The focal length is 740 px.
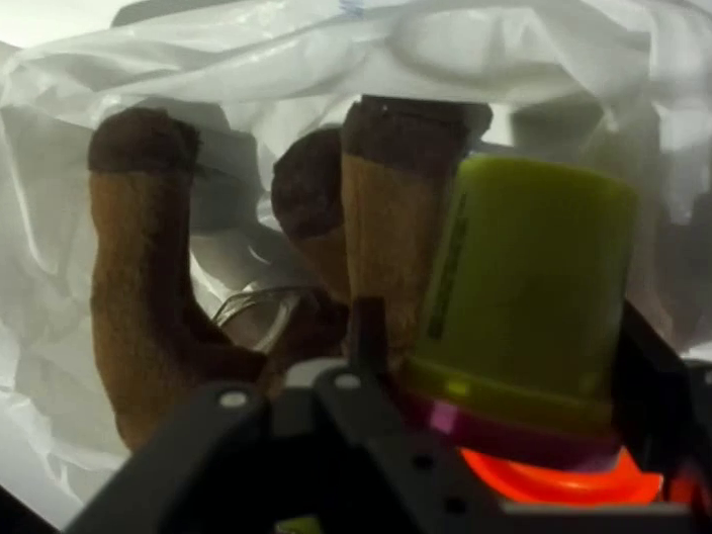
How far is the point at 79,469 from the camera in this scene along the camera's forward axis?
26.9 centimetres

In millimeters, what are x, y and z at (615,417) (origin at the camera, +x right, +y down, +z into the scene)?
(53, 30, 152)

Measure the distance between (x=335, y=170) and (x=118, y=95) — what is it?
6.4 centimetres

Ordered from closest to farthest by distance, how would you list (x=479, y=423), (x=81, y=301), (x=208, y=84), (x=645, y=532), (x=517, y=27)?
(x=645, y=532), (x=479, y=423), (x=517, y=27), (x=208, y=84), (x=81, y=301)

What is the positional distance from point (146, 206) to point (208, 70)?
4.3 centimetres

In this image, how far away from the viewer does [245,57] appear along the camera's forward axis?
18.5 cm

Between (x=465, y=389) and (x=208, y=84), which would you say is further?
(x=208, y=84)

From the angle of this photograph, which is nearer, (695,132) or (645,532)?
(645,532)

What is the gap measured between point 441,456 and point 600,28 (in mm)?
113

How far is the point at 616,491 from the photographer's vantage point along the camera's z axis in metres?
0.196

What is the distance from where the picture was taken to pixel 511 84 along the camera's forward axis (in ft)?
0.578

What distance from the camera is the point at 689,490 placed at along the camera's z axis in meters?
0.109

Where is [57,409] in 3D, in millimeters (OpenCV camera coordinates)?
(-101, 48, 253)

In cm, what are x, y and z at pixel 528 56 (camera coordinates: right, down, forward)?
(4.0, -4.9, 17.1)

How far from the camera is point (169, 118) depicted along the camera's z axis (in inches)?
8.28

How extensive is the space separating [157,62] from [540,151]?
0.101m

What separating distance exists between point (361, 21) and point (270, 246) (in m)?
0.101

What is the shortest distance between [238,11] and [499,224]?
0.094 metres

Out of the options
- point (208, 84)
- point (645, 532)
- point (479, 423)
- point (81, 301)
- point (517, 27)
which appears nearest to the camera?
point (645, 532)

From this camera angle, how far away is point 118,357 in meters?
0.206

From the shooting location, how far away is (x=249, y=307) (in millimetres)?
266

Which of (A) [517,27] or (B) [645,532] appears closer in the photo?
(B) [645,532]

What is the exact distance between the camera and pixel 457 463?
0.097 metres
